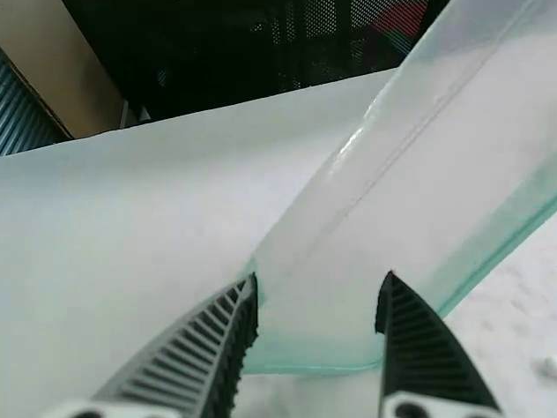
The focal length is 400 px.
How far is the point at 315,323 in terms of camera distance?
18.8 cm

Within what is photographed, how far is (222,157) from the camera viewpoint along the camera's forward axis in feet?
1.316

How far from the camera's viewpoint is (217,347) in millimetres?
74

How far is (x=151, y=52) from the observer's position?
51.3 cm

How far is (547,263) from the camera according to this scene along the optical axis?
26.5cm

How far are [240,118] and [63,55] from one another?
0.875 metres

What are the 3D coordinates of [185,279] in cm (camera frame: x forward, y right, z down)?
(30.2, -7.0, 5.3)

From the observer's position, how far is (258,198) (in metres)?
0.352

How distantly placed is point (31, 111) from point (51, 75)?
0.431 feet

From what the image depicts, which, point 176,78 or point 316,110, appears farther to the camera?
point 176,78

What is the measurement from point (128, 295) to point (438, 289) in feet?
0.718

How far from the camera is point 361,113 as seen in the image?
420mm

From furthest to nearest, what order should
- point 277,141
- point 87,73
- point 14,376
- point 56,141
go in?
point 87,73, point 56,141, point 277,141, point 14,376

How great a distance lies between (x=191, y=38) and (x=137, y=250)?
29.7 centimetres

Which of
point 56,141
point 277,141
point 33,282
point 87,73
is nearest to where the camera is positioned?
point 33,282

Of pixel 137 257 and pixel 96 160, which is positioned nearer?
pixel 137 257

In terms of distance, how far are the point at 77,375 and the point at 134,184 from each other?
0.186 meters

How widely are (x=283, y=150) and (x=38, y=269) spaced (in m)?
0.239

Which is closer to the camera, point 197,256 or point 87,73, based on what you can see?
point 197,256

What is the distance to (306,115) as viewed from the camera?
0.432 metres

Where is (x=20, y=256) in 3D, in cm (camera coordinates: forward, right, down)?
(34.5, -22.2, 4.1)

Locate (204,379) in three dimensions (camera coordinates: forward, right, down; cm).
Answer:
(6.7, -1.3, 2.9)

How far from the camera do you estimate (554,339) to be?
23.0 centimetres
